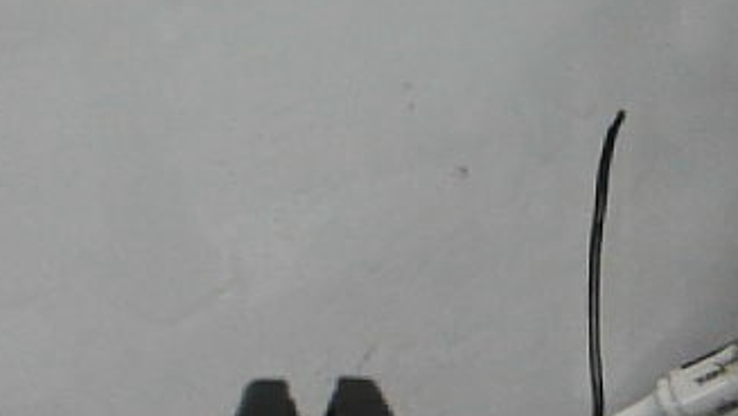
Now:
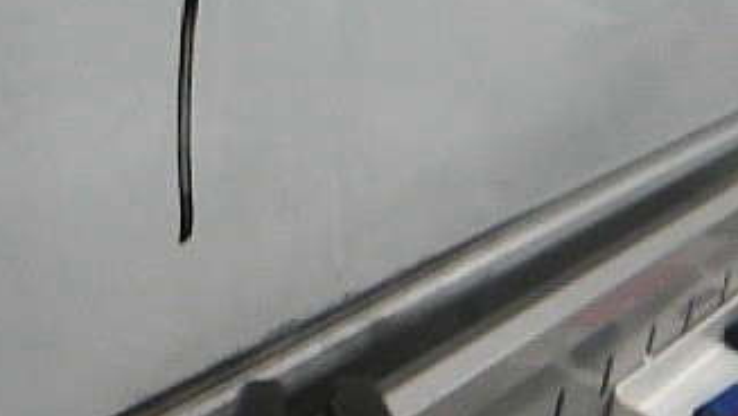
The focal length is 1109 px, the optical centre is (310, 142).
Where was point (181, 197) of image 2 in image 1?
[594, 390]
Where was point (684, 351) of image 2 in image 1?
out of view
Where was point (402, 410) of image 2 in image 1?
out of view
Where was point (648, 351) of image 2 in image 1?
out of view
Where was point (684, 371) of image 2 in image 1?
out of view
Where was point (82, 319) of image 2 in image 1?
out of view
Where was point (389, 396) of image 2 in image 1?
out of view
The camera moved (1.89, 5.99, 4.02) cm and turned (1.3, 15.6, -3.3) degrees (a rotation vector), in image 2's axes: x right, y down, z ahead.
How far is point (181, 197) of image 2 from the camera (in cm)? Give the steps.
Same point in image 1: (594, 390)
Lens distortion: small
Without the rotation = (594, 390) rotated by (-1.3, -15.6, 3.3) degrees = (272, 416)
Shift in y = 416 - 197 = 219 px
Pixels from centre = 416 - 142 = 274 px
Depth = (focal length * move down - pixels from centre * move ahead) / shift = (1109 * 5.99 - 274 * 4.02) / 219 = (6642.91 - 1101.48) / 219 = 5541.43 / 219 = 25.3 cm
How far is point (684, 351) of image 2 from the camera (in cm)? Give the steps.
Same point in image 1: out of view, so can't triangulate
Estimated depth ~ 55.7 cm
